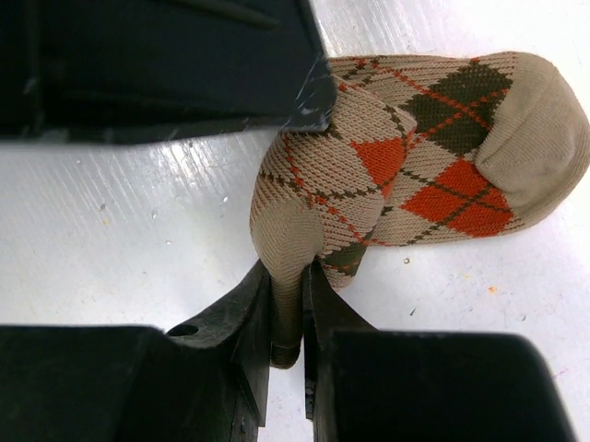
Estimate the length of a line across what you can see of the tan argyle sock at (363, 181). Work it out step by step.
Real size ≈ 12.5 cm
Endpoints: (256, 244), (556, 70)
Size in the image = sqrt((556 - 256)^2 + (244 - 70)^2) = 347 px
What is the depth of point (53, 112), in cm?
4.9
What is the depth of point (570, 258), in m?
0.17
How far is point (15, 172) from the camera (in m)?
0.16
